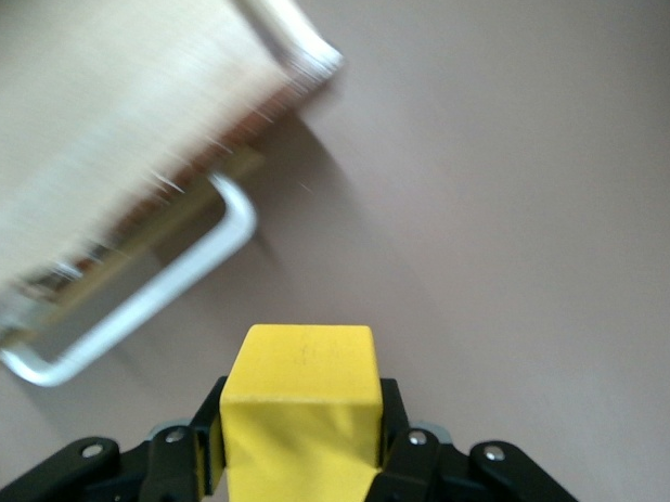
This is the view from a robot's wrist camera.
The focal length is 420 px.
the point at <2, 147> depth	10 inches
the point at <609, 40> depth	14 inches
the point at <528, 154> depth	14 inches
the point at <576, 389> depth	14 inches
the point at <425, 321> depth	15 inches
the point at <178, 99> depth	10 inches
